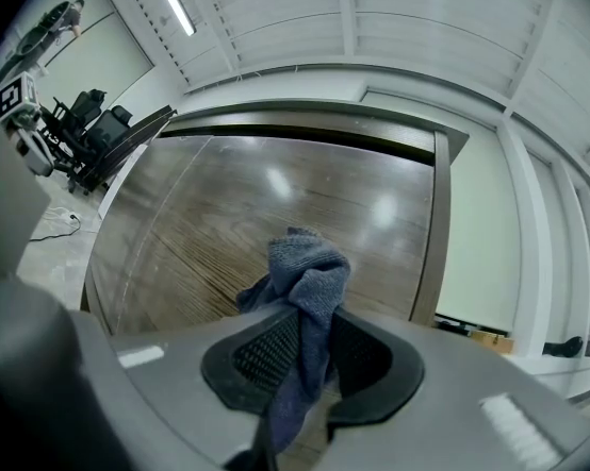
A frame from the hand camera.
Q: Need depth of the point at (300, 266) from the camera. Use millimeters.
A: 103 mm
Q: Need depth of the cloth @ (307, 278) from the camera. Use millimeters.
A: 98 mm
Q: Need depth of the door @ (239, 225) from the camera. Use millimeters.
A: 166 mm
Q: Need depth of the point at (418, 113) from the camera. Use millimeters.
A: 964 mm
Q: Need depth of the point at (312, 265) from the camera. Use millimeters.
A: 102 mm
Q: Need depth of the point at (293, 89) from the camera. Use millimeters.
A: 1276 mm
